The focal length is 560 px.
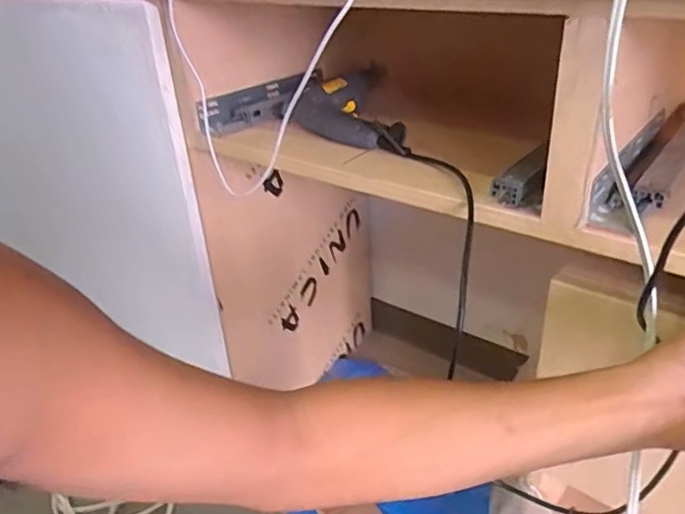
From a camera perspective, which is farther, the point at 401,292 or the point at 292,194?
the point at 401,292

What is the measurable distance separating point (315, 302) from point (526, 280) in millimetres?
419

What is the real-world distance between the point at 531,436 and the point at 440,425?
0.216ft

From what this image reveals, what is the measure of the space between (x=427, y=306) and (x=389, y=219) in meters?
0.225

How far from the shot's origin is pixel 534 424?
39.8 centimetres

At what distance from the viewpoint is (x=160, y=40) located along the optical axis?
0.750m

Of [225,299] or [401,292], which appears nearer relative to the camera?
[225,299]

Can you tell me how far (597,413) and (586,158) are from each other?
0.215m

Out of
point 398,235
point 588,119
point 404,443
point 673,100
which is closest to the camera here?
point 404,443

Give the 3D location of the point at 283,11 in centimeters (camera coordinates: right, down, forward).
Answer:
(-6.6, -27.4, 62.7)

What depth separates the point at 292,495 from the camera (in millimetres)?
377

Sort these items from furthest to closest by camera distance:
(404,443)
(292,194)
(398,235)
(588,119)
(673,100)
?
(398,235) → (292,194) → (673,100) → (588,119) → (404,443)

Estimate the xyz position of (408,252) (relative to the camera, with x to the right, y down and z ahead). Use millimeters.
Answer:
(148, -10, 1244)

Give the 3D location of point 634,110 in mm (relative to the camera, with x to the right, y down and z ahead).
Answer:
(292, -147, 554)

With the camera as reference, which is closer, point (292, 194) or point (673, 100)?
point (673, 100)

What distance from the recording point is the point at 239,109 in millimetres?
817

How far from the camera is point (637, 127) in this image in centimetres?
58.3

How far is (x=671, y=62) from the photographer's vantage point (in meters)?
0.647

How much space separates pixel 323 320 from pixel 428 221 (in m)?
0.308

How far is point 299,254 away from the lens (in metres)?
1.071

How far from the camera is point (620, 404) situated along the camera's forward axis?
1.307 feet

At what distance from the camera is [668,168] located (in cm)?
54.9

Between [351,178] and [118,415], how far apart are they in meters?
0.438
